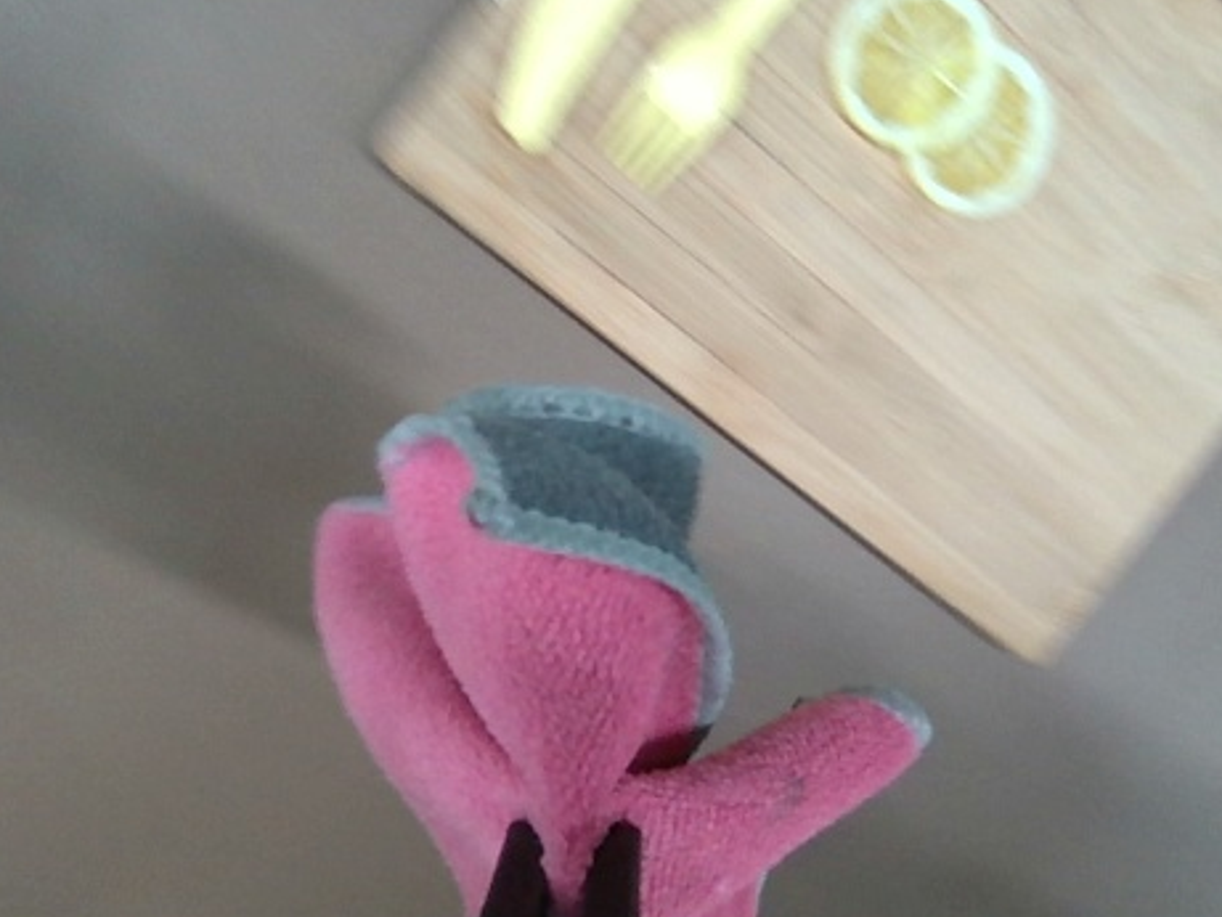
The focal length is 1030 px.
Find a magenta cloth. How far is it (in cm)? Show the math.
Pixel: (518, 621)
Edge pixels: (386, 441), (759, 892)
Size in pixels = sqrt((759 - 386)**2 + (892 - 441)**2) = 585 px
True size ~ 9.5 cm
Distance = focal length * true size / size in pixels = 1030 * 9.5 / 585 = 16.7 cm
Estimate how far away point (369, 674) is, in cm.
17.8
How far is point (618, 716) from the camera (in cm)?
15.8
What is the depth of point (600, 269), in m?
0.359
